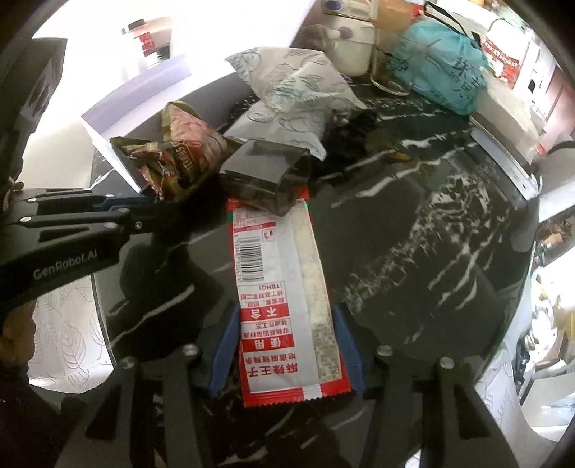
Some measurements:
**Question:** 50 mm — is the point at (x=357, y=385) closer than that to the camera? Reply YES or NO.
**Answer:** NO.

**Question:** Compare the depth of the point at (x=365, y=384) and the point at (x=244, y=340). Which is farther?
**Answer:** The point at (x=244, y=340).

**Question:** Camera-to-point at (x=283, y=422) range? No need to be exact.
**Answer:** Approx. 93 mm.

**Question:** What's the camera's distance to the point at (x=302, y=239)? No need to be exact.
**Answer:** Approx. 138 mm.

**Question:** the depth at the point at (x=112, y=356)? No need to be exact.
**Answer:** Approx. 106 mm.

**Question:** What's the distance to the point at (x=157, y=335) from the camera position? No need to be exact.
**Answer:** Approx. 117 mm.

